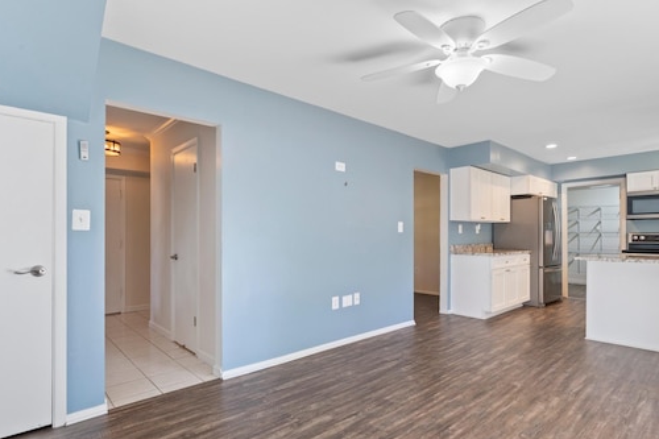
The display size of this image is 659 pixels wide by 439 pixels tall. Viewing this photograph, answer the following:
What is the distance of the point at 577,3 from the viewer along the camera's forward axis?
2.08 metres

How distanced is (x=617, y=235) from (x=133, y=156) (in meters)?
9.77

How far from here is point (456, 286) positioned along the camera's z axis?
209 inches

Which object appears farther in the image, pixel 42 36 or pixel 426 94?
pixel 426 94

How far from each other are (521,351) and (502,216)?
281 cm

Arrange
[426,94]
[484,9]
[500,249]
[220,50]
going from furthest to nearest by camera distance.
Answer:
[500,249] > [426,94] > [220,50] > [484,9]

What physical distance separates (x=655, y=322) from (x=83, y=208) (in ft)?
17.4

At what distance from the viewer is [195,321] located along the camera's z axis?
3.62 metres

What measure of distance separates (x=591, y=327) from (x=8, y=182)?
5409mm

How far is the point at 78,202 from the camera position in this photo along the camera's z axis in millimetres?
2442

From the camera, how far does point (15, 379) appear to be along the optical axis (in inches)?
84.8

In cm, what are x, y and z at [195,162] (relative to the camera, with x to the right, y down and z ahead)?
(-131, -55, 368)

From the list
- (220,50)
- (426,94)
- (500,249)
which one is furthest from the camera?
(500,249)

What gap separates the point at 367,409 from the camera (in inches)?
95.2

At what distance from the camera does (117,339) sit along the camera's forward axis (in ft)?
13.6

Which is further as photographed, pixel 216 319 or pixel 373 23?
pixel 216 319

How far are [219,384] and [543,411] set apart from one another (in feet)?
7.86

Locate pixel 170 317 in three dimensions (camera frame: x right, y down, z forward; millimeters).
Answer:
(-1809, 1128, 4179)

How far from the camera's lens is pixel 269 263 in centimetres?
334

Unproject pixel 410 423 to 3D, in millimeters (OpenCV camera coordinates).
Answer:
(517, 1299, 2213)

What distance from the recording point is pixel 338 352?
364cm

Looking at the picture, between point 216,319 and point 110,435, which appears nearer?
point 110,435

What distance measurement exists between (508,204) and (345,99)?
150 inches
